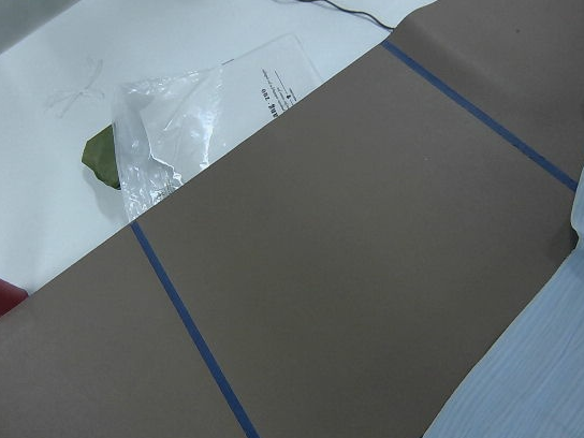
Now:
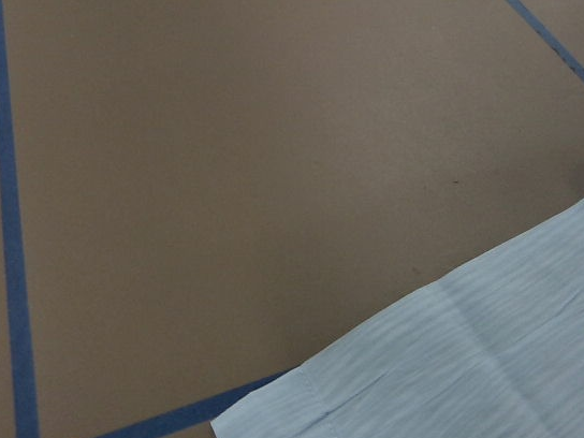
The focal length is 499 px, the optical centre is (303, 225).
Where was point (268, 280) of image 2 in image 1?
[383, 385]
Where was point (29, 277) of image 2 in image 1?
[255, 424]
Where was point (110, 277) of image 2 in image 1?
[296, 411]
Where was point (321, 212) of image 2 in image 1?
[398, 330]
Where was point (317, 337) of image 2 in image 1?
[422, 412]
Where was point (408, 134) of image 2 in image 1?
[434, 254]
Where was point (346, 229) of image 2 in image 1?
[416, 337]
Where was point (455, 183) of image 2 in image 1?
[473, 280]
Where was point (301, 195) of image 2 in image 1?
[382, 322]
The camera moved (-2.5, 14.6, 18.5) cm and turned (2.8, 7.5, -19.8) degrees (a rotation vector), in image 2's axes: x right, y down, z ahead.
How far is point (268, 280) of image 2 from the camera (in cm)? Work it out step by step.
Match in image 1: (383, 385)
Lens distortion: small
With the camera's turn undone = (383, 385) rotated by (-2.8, -7.5, 19.8) degrees = (255, 418)
Disparity in y = 418 - 280 = 138 px
Pixels from centre = 418 - 225 = 193 px
Depth = (focal length * move down - pixels from centre * move ahead) / disparity = (499 * 14.6 - 193 * 18.5) / 138 = (7285.4 - 3570.5) / 138 = 3714.9 / 138 = 26.9 cm
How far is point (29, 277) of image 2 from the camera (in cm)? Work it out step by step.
Match in image 1: (255, 424)
Lens distortion: small
With the camera's turn undone = (255, 424) rotated by (-2.8, -7.5, 19.8) degrees = (114, 418)
Disparity in y = 418 - 277 = 141 px
Pixels from centre = 418 - 225 = 193 px
Depth = (focal length * move down - pixels from centre * move ahead) / disparity = (499 * 14.6 - 193 * 18.5) / 141 = (7285.4 - 3570.5) / 141 = 3714.9 / 141 = 26.3 cm
